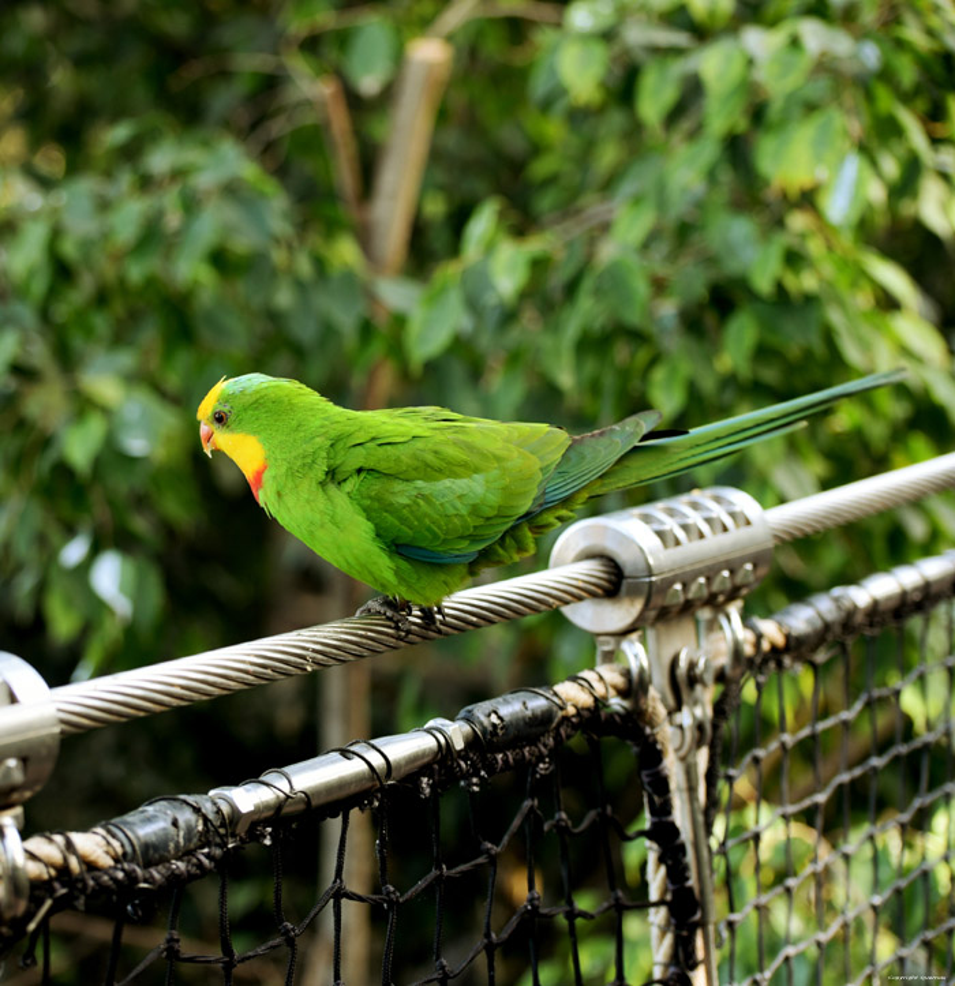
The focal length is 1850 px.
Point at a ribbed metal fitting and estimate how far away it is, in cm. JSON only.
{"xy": [670, 558], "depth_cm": 105.9}
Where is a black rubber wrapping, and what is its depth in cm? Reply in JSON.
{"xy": [168, 828], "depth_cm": 85.3}
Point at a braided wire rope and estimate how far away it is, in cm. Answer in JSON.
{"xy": [317, 648], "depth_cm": 95.3}
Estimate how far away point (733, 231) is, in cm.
157.8
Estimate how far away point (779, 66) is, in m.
1.531
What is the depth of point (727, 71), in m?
1.563
